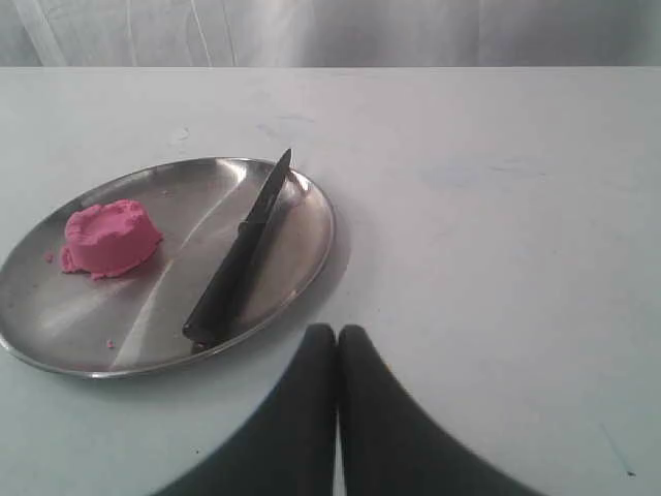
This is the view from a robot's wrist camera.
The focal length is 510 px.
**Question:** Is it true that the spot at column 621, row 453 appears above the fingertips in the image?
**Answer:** no

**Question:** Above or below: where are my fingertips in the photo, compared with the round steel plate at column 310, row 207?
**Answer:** below

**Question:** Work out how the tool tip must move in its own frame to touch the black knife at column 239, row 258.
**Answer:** 6.5 cm to the left, 9.0 cm down, 25.7 cm forward

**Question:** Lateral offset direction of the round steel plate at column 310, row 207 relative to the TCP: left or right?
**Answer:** left

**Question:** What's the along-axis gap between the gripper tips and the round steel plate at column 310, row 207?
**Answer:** 33.9 cm

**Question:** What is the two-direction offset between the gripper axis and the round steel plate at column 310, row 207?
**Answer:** 1.2 cm to the left, 7.5 cm down

